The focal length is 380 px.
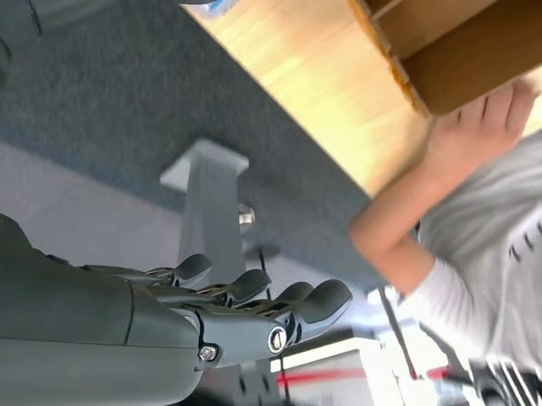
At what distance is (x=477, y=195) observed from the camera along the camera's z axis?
726 millimetres

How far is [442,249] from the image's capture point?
2.424ft

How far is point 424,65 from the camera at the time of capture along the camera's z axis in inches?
10.85

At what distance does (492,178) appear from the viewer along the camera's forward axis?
715 mm

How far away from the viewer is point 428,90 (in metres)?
0.27

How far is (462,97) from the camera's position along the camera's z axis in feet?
0.82

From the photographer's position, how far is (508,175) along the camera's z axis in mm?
703

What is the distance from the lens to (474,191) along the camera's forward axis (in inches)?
28.71

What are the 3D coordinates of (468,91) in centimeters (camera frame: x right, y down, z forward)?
(12.5, -7.1, 25.0)

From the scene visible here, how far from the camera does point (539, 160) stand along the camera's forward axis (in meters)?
0.69

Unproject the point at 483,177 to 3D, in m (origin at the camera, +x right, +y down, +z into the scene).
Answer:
(0.386, -0.048, 0.724)
